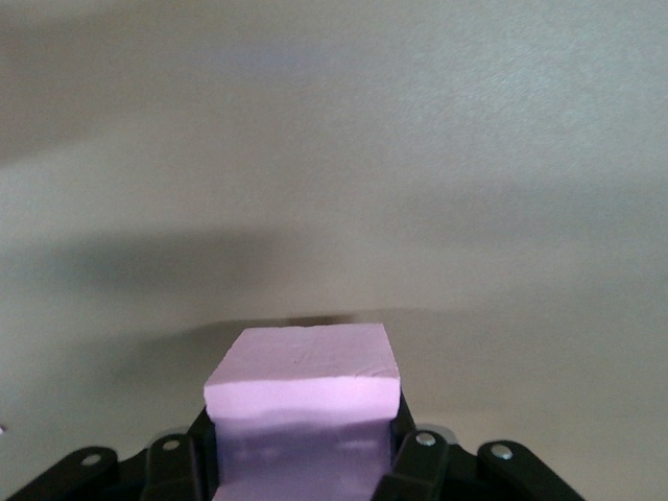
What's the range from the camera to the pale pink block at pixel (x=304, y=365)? 133 mm
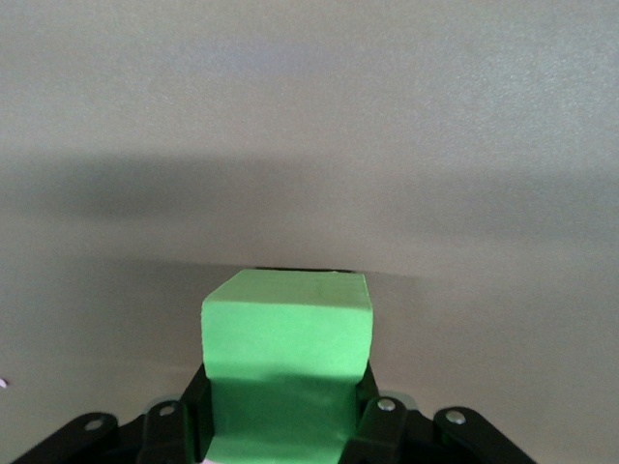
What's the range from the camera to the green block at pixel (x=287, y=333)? 119 mm
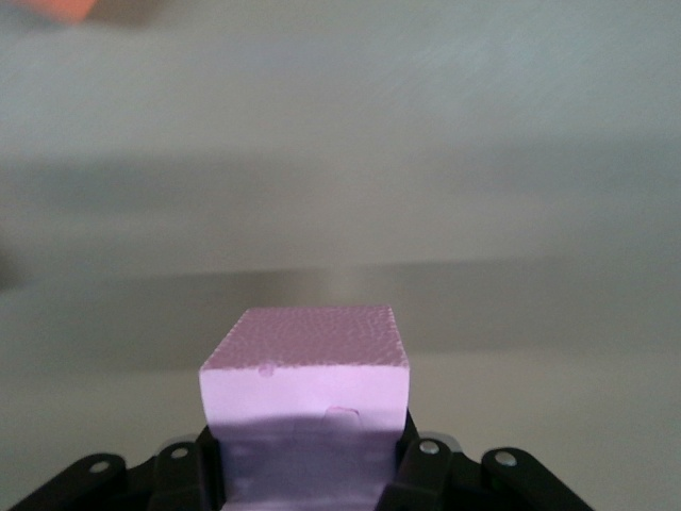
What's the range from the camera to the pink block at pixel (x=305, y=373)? 117 mm
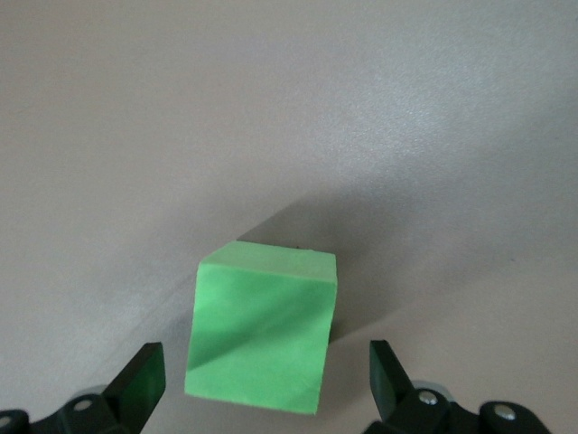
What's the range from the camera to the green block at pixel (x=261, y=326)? 149 mm
